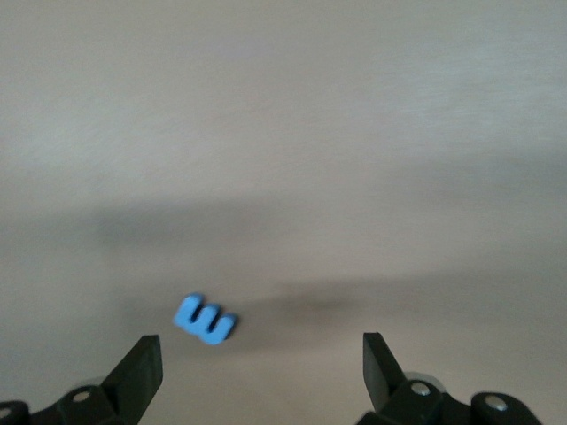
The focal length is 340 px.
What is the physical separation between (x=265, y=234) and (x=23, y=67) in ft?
0.646

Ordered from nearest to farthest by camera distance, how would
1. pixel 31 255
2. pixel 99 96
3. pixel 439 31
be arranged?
1. pixel 439 31
2. pixel 99 96
3. pixel 31 255

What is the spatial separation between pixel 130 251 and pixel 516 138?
0.855 ft

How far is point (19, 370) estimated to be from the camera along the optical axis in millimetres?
264

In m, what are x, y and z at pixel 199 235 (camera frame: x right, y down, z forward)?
(-0.058, 0.015, 0.233)

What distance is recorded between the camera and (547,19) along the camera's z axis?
0.194 metres

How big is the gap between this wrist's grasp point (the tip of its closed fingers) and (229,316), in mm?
78

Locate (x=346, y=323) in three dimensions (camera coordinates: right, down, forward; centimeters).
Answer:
(4.1, 7.4, 23.2)

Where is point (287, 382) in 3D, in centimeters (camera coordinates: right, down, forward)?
(0.1, 12.0, 24.3)

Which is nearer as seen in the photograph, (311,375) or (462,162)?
(462,162)

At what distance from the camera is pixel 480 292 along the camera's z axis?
221 millimetres

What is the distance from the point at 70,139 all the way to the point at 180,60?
94 millimetres

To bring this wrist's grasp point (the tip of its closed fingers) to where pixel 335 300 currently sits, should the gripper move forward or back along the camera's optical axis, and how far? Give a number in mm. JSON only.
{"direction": "forward", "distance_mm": 67}

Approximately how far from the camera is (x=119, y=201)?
0.235 metres

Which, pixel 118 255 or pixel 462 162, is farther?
pixel 118 255

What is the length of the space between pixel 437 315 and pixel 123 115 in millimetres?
246

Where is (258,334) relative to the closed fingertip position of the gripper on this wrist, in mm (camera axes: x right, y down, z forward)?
(-8, 24, 76)

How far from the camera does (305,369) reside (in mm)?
240

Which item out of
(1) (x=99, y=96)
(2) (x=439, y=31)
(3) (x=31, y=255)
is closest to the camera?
(2) (x=439, y=31)

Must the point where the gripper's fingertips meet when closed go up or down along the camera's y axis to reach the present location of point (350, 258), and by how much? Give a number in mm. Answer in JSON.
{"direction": "up", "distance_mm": 31}

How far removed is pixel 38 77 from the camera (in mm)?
228

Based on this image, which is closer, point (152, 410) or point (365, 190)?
point (365, 190)

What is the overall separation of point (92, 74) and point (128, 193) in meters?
0.081

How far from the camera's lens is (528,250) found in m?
0.214

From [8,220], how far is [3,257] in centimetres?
2.9

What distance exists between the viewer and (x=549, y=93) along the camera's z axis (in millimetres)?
200

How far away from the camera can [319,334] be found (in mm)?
235
